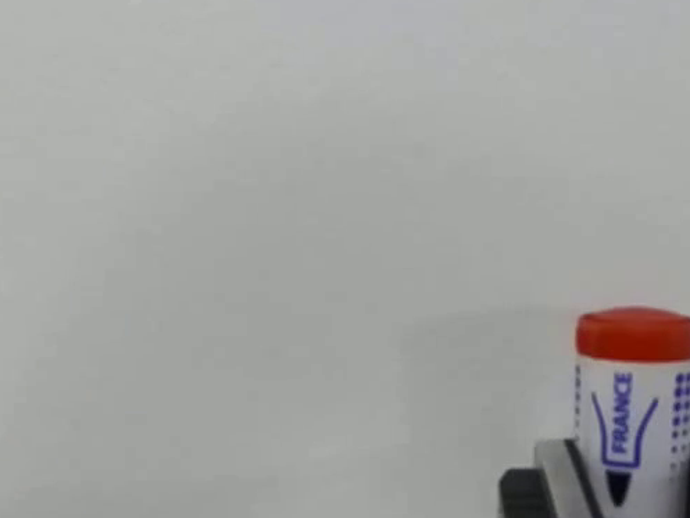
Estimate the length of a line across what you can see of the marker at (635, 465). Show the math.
True size ≈ 1.7 cm
Edges: (583, 463), (687, 468)
Apparent size = √((687 - 583)² + (468 - 463)²) = 104 px
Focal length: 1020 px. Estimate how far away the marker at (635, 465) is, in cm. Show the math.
Distance = focal length × true size / apparent size = 1020 × 1.7 / 104 = 16.7 cm
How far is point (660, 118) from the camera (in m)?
0.165
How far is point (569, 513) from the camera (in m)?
0.145
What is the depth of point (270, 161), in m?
0.164
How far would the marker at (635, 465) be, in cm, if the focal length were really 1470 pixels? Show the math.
Distance = focal length × true size / apparent size = 1470 × 1.7 / 104 = 24.0 cm
